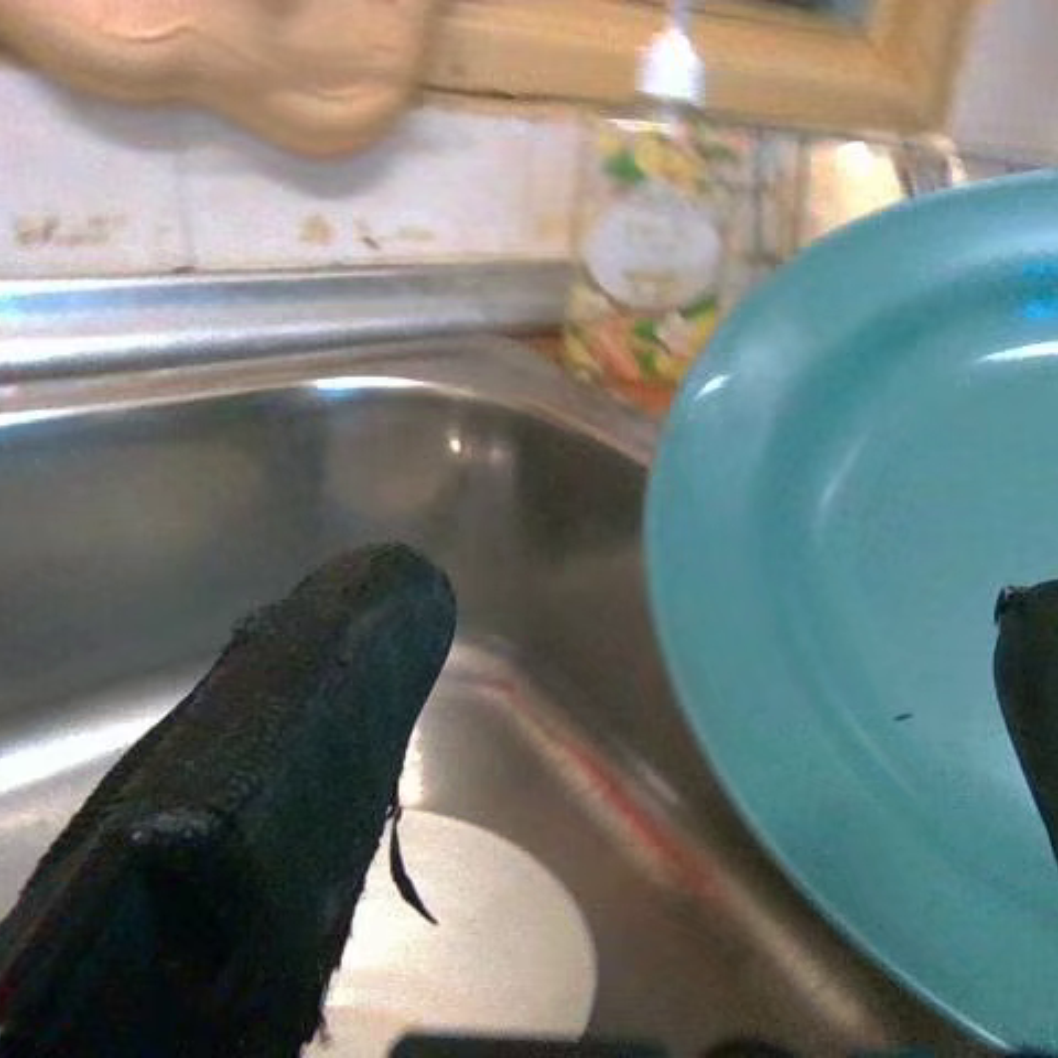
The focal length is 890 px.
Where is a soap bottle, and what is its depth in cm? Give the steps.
Location: (646, 303)
Endpoints: (581, 196), (730, 215)
Size in pixels = √((730 - 581)² + (215 - 196)²) = 150 px
Actual size ≈ 7.0 cm
Distance = focal length · actual size / size in pixels = 890 · 7.0 / 150 = 41.5 cm
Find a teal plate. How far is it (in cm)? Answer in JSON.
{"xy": [1019, 380], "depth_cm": 21.0}
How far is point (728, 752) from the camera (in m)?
0.148
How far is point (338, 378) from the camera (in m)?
0.381
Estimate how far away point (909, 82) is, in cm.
67.1
